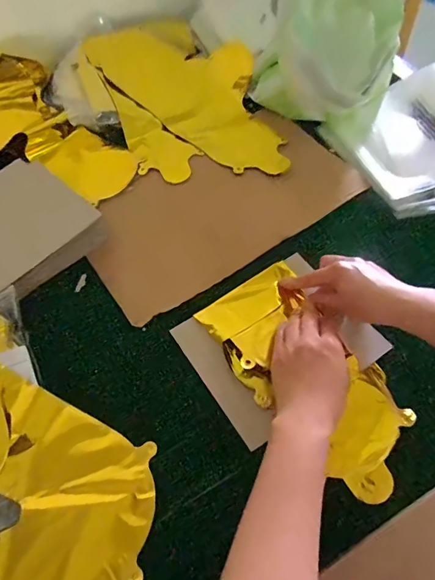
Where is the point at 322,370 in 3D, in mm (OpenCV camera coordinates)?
(96, 73, 372)

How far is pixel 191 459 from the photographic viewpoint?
0.406 metres

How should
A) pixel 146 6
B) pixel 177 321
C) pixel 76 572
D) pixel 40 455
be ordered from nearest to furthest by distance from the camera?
pixel 76 572 < pixel 40 455 < pixel 177 321 < pixel 146 6

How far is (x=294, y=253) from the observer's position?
53.4 centimetres

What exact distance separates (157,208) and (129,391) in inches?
10.36

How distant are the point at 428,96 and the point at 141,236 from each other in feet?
1.579

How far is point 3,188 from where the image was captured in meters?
0.565

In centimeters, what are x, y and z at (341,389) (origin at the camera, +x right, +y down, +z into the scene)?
(11.2, 8.9, 36.6)

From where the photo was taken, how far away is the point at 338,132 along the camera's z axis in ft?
2.042

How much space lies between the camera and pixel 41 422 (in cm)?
42.7

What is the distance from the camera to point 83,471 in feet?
1.325

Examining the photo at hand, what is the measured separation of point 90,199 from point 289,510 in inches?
18.56

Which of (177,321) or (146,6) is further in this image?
(146,6)

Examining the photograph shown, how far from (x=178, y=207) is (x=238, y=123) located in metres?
0.193

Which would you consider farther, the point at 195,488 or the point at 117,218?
the point at 117,218

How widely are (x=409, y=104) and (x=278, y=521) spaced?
620mm

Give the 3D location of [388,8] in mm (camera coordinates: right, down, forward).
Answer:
(265, -437, 633)

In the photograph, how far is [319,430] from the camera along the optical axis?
0.347 m

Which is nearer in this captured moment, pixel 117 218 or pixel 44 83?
pixel 117 218

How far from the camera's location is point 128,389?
1.462 feet

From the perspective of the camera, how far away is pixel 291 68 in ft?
1.849

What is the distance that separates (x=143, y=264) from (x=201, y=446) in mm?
241

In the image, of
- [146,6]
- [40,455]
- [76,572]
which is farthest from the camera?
[146,6]
